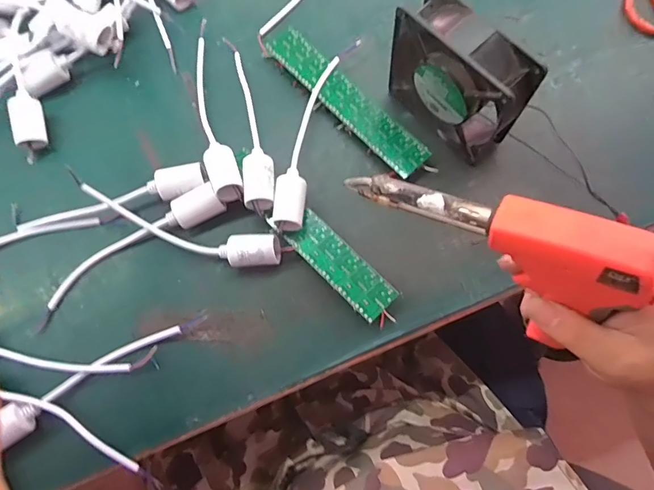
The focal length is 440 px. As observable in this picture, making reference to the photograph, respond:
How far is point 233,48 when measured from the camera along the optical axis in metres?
0.47

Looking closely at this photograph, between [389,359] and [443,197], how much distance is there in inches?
13.89

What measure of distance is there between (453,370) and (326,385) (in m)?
0.15

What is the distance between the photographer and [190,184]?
40.5 cm

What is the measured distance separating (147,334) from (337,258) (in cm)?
18.4

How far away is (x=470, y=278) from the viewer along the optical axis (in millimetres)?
398

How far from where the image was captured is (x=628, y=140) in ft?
1.39

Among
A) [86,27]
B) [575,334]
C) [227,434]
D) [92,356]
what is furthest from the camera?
[227,434]

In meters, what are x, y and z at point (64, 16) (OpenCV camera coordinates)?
(-0.255, -0.222, 0.426)

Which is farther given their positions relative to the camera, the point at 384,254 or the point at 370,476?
the point at 384,254

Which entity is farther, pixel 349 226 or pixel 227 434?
pixel 227 434

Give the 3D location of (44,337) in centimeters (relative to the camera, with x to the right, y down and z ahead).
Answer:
(-25.5, 8.3, 39.6)

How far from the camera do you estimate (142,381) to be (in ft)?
1.26

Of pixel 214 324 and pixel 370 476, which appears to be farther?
pixel 214 324

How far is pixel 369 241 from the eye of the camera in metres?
0.41

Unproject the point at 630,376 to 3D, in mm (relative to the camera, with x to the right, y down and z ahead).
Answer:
(185, 80, 267)

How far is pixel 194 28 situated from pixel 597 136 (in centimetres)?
43.1

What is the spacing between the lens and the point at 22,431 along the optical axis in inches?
14.08

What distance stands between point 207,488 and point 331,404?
16.8cm

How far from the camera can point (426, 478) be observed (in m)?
0.33

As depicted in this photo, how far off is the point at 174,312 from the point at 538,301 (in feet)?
0.99

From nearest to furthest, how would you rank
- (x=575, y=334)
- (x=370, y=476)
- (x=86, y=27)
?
(x=575, y=334) → (x=370, y=476) → (x=86, y=27)

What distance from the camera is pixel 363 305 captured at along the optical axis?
37.7 cm
